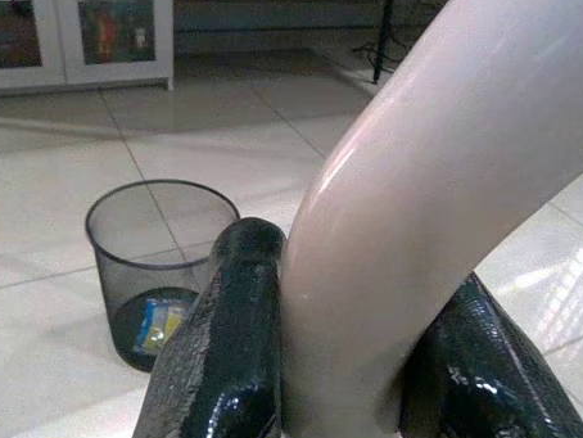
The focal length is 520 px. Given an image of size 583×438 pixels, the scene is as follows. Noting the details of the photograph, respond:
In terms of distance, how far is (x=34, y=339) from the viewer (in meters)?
0.82

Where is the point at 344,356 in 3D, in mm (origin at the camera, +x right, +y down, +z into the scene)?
(7, 17, 67)

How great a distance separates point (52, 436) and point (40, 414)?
41 mm

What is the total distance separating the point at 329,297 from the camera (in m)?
0.06

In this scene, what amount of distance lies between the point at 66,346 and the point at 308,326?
0.85m

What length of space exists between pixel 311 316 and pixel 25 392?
2.679 feet

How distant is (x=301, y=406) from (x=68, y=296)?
90.9cm

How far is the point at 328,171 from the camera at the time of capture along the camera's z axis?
0.07 meters

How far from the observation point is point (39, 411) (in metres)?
0.73

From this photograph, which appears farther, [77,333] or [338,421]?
[77,333]

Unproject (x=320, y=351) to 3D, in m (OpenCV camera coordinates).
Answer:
(0.004, 0.017, 0.067)

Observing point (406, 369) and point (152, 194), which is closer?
point (406, 369)

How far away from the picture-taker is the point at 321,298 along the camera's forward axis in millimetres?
63

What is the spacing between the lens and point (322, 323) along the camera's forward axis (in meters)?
0.06

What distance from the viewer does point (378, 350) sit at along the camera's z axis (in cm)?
6.6

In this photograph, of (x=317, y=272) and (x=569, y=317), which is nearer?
(x=317, y=272)

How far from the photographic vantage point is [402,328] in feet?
0.21

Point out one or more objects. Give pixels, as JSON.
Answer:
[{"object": "dustpan handle", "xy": [484, 109]}]
